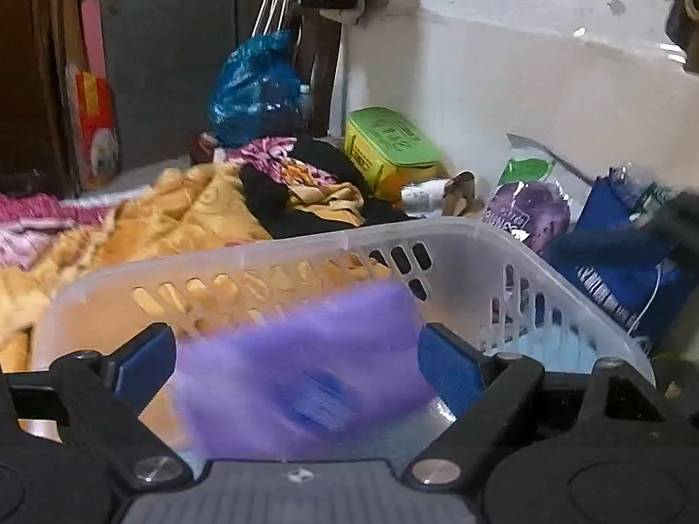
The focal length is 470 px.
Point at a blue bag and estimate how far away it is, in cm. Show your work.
Pixel: (255, 101)
Opposite edges: (212, 96), (300, 82)
Apparent size = sqrt((300 - 212)**2 + (96 - 82)**2) = 89 px
Actual size ~ 29.7 cm
Distance from the camera = focal length * actual size / apparent size = 470 * 29.7 / 89 = 156.8 cm
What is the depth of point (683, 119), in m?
0.560
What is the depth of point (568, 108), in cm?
78.7
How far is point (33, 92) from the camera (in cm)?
187.1
